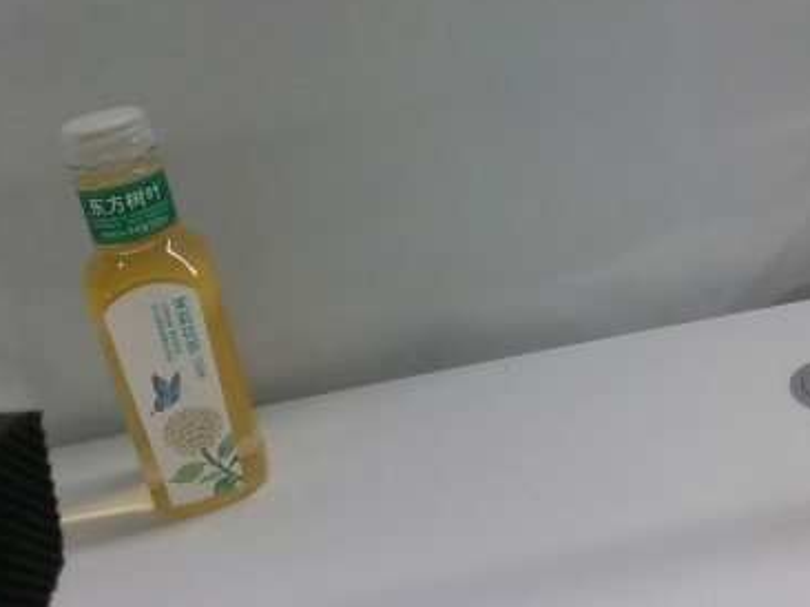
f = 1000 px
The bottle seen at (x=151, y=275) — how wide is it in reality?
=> 61 mm
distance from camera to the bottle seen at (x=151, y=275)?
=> 484 mm
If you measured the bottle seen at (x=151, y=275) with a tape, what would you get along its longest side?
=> 214 mm
